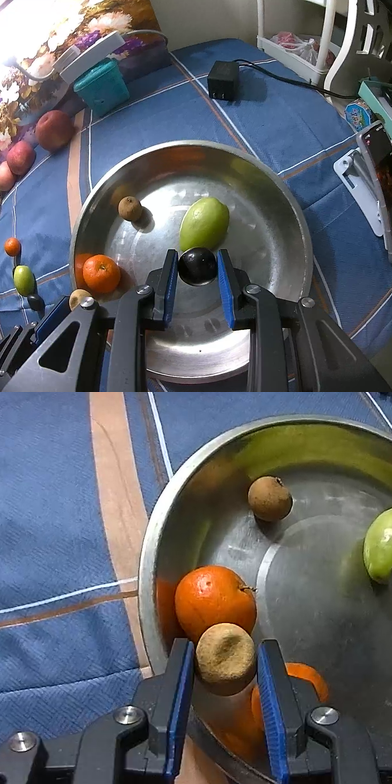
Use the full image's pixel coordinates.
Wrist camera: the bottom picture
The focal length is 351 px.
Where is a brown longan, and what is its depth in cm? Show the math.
Position in the image: (270, 497)
Endpoints: (257, 478), (281, 520)
Size in pixels = √((281 - 257)² + (520 - 478)²) = 48 px
Actual size ≈ 2.8 cm
Distance from the camera = focal length · actual size / size in pixels = 351 · 2.8 / 48 = 20.5 cm
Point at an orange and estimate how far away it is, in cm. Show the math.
Position in the image: (216, 603)
Endpoints: (174, 608), (254, 595)
Size in pixels = √((254 - 174)² + (608 - 595)²) = 81 px
Actual size ≈ 3.6 cm
Distance from the camera = focal length · actual size / size in pixels = 351 · 3.6 / 81 = 15.6 cm
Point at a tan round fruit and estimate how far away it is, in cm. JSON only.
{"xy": [225, 657], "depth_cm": 11.8}
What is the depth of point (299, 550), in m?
0.21
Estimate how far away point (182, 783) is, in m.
0.14
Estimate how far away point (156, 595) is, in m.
0.15
